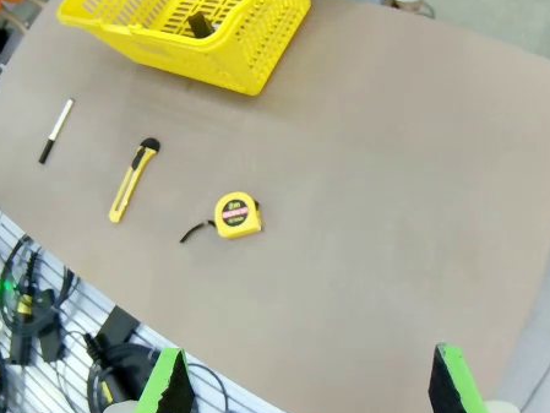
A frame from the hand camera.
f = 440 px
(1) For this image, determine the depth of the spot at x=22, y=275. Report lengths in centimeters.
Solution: 89.5 cm
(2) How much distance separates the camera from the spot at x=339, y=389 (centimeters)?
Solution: 50.8 cm
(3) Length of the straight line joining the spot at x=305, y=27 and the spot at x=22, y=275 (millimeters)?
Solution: 791 mm
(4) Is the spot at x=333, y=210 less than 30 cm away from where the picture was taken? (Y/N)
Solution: N
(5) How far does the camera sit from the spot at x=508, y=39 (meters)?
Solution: 1.555 m
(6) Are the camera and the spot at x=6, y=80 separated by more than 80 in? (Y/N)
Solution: N
